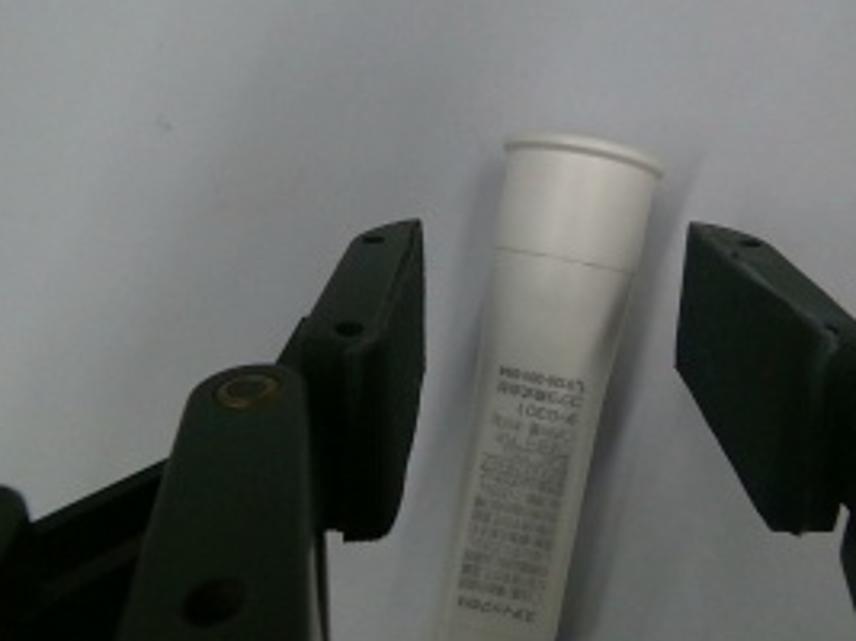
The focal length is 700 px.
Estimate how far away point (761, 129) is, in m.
0.132
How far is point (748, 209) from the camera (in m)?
0.132
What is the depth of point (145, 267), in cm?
13.6
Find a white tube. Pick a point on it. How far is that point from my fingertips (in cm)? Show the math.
Where the fingertips would meet: at (568, 285), depth ≈ 11.2 cm
White tube: at (549, 418), depth ≈ 10.7 cm
Ahead = object depth - fingertip depth = 10.7 - 11.2 = -0.5 cm
Right of the fingertips ≈ -0.3 cm
Down from the fingertips ≈ 2.0 cm
Distance = sqrt(ahead^2 + right^2 + down^2) = sqrt((-0.5)^2 + (-0.3)^2 + 2.0^2) = 2.1 cm
